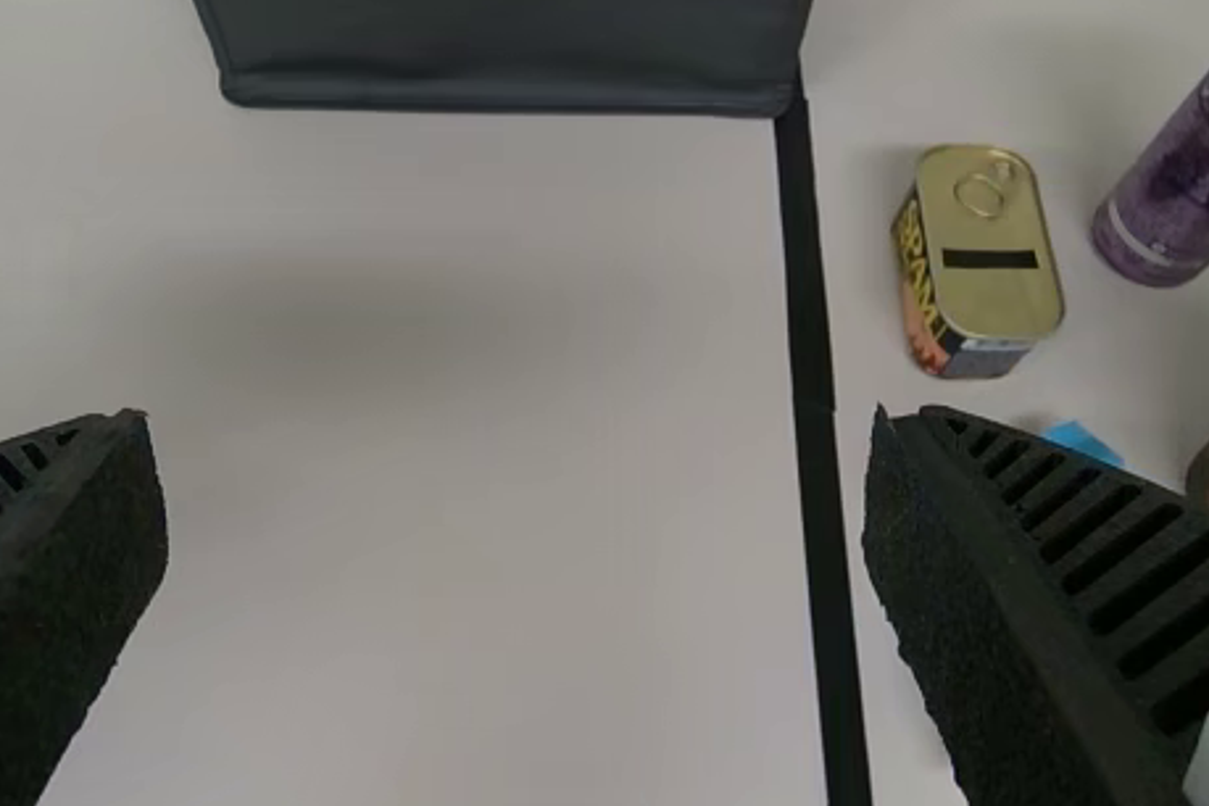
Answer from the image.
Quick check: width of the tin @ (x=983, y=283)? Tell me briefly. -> For the tin @ (x=983, y=283), the width is 64 millimetres.
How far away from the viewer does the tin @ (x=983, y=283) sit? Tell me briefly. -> The camera depth at the tin @ (x=983, y=283) is 451 millimetres.
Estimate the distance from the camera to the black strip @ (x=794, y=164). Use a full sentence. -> From the viewpoint of this photo, the black strip @ (x=794, y=164) is 533 millimetres away.
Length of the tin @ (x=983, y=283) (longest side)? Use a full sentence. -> Measured along its longest side, the tin @ (x=983, y=283) is about 110 millimetres.
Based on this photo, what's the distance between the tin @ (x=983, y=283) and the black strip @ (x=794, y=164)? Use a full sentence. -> The actual distance between the tin @ (x=983, y=283) and the black strip @ (x=794, y=164) is close to 126 millimetres.
